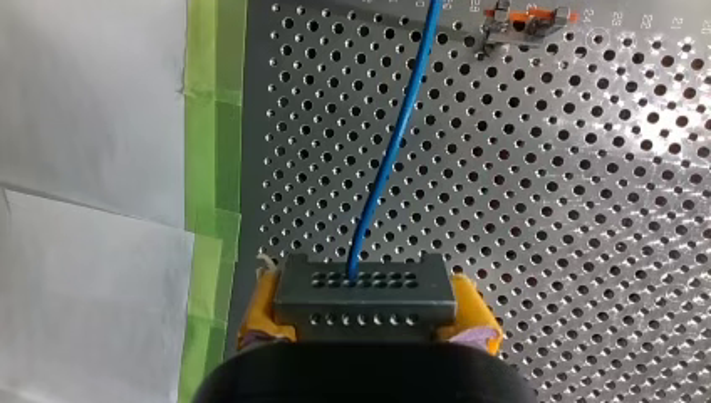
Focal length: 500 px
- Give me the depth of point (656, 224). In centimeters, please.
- The depth is 39.1 centimeters.
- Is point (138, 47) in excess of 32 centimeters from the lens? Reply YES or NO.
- YES
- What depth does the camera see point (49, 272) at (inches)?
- Approximately 19.8 inches.
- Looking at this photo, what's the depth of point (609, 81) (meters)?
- Maybe 0.371 meters.
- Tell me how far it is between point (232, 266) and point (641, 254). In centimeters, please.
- approx 34.1 centimeters
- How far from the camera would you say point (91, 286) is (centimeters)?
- It's 49.8 centimeters away.
